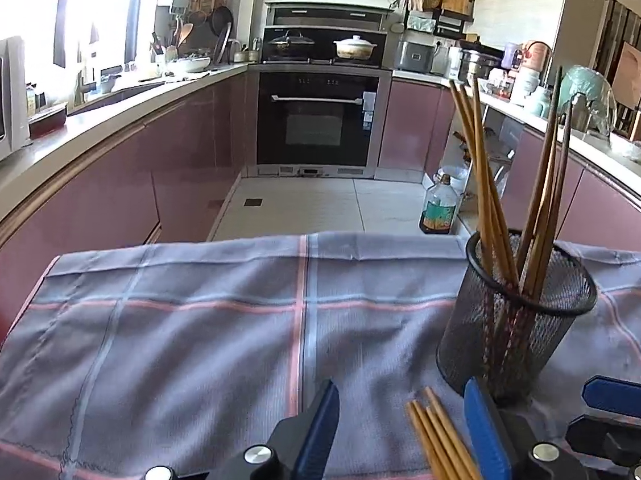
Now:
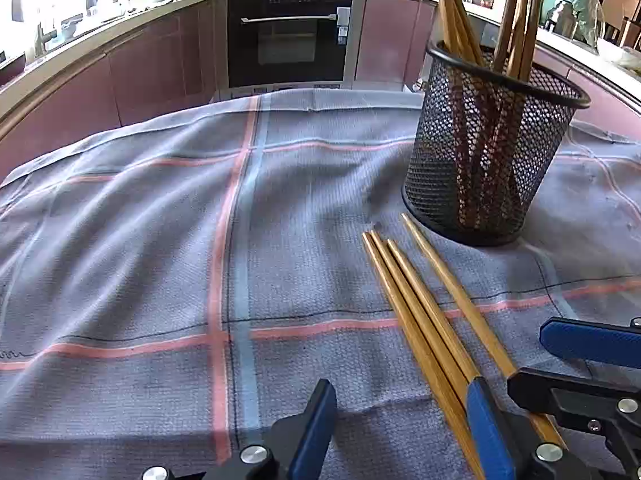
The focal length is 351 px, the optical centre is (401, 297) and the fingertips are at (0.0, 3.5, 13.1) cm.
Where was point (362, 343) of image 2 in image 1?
out of view
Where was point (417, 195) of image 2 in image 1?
[449, 366]
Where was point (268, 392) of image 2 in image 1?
out of view
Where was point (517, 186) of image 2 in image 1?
[532, 356]
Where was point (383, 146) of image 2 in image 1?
[420, 306]
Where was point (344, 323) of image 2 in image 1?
out of view
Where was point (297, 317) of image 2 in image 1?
[361, 474]
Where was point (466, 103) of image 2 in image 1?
[494, 299]
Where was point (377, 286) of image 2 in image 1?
[418, 448]
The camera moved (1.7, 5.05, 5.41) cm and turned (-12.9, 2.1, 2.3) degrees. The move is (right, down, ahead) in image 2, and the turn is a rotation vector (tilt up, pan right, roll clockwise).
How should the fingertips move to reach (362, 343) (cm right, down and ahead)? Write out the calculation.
Same point in image 1: out of view, so can't triangulate
Depth by eye ≈ 14.1 cm
Right of the camera = (x - centre x) * depth / focal length = (362 - 401) * 14.1 / 351 = -1.6 cm
Down from the camera = (y - centre y) * depth / focal length = (343 - 297) * 14.1 / 351 = 1.8 cm
From the fingertips = (right, down, depth) - fingertips = (-1.6, 1.8, 14.1) - (0.0, 3.5, 13.1) = (-1.6, -1.7, 1.0) cm
Between the fingers? maybe
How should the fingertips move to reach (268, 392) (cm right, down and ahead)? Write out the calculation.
Same point in image 1: out of view, so can't triangulate
Depth by eye ≈ 12.1 cm
Right of the camera ≈ -5.0 cm
Down from the camera ≈ 3.5 cm
From the fingertips = (right, down, depth) - fingertips = (-5.0, 3.5, 12.1) - (0.0, 3.5, 13.1) = (-5.0, 0.0, -1.0) cm
Between the fingers? maybe
